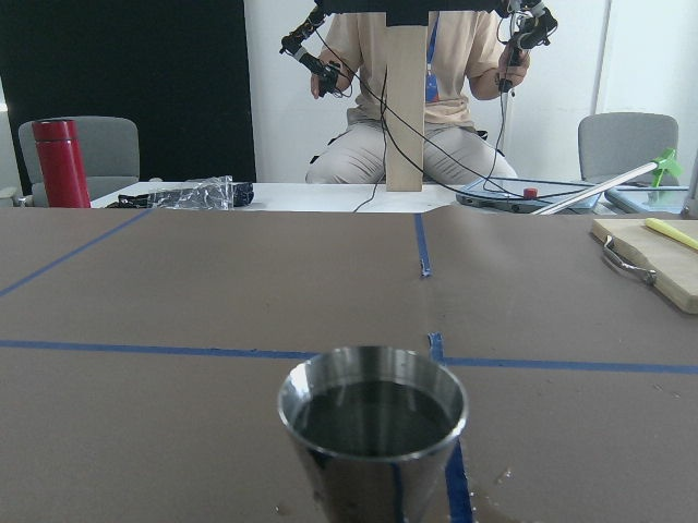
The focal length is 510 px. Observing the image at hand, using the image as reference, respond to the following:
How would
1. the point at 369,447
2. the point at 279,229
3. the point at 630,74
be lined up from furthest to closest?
the point at 630,74 → the point at 279,229 → the point at 369,447

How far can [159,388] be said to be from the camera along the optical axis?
33.3cm

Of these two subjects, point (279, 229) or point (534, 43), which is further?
point (534, 43)

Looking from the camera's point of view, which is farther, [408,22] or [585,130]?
[585,130]

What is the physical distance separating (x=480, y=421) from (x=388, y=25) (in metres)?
1.117

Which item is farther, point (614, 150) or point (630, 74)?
point (630, 74)

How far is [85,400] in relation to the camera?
322 mm

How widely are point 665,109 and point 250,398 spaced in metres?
2.795

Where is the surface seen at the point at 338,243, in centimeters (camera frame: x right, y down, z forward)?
(-1.3, -2.5, 60.9)

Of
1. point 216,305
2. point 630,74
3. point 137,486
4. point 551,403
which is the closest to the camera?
point 137,486

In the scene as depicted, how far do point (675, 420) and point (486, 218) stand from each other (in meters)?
0.433

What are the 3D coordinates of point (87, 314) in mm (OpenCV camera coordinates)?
(-225, 43, 436)

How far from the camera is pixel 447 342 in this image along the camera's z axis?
1.262 feet

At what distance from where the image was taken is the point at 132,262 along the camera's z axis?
1.824 ft

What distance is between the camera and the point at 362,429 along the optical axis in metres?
0.145

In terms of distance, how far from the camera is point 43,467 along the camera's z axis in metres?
0.267

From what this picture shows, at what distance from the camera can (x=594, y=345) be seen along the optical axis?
1.236 ft

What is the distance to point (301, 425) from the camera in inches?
5.38

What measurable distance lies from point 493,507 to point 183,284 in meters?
0.357

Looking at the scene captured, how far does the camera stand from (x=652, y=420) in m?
0.296

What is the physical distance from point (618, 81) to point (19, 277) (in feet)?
8.711

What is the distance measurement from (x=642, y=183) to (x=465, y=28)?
0.735 meters

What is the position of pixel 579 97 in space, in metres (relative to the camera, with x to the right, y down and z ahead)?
(1.116, -0.811, 2.457)
